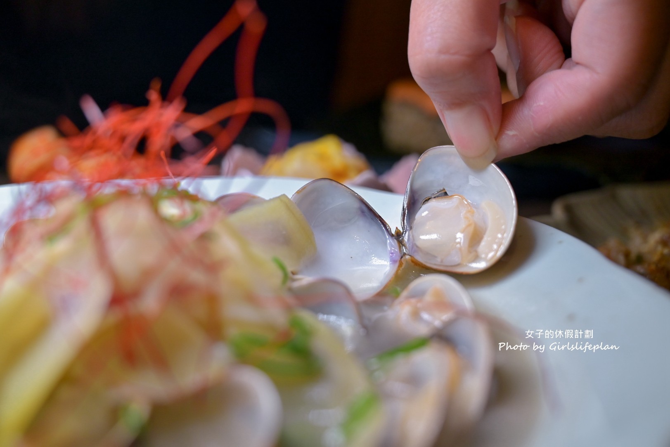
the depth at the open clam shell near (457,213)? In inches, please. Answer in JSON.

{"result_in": 7.8}

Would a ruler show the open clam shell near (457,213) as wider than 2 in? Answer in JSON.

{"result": false}

